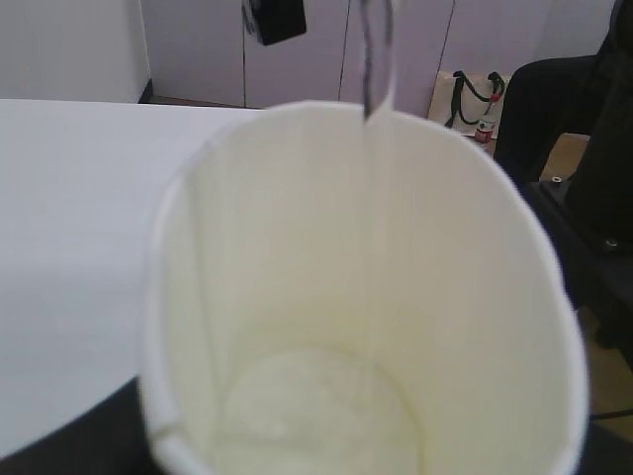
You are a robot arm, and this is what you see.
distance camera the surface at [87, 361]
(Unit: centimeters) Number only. 25.0
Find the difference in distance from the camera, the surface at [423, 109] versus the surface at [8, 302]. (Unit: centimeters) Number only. 167.6
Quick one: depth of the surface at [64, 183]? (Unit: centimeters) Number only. 36.9
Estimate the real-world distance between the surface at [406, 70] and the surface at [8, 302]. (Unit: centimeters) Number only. 176.9
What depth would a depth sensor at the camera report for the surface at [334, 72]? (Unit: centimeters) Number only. 180.8
